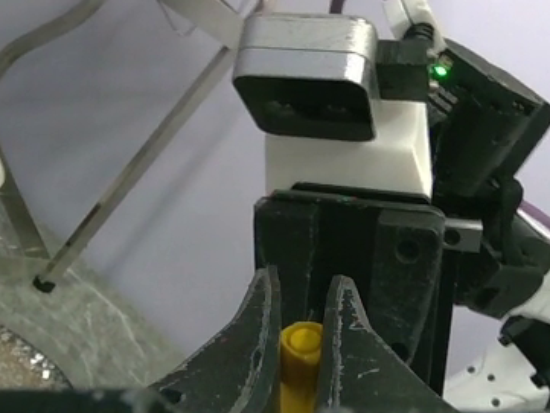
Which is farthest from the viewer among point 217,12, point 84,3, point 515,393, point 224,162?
point 224,162

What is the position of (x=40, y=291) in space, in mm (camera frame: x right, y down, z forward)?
(-255, 94, 678)

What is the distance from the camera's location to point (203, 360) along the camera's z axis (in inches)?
3.61

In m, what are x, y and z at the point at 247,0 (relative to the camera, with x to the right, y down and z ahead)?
(-0.029, -0.222, 0.655)

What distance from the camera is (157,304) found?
834mm

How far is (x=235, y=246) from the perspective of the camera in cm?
80.0

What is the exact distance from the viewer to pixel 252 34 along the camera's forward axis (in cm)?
18.0

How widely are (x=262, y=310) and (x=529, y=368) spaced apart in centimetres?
45.2

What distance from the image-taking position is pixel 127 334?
72.5cm

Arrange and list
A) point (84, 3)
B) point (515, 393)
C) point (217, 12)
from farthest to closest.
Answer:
point (84, 3)
point (217, 12)
point (515, 393)

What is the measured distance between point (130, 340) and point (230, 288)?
150mm

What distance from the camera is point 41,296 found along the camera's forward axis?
26.60 inches

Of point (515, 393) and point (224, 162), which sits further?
point (224, 162)

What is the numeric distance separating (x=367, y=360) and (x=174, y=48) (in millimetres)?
736

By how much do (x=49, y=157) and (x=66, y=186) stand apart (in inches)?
1.73

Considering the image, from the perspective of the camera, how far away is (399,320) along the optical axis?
18.3cm

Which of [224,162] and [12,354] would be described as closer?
[12,354]

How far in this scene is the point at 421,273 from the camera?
181 mm

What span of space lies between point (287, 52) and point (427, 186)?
0.223 feet

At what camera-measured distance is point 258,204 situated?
199 millimetres

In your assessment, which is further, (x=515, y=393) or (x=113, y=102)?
(x=113, y=102)

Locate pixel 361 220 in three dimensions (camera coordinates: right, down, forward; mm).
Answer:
(29, 5, 195)

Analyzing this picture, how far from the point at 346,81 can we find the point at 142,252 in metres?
0.693
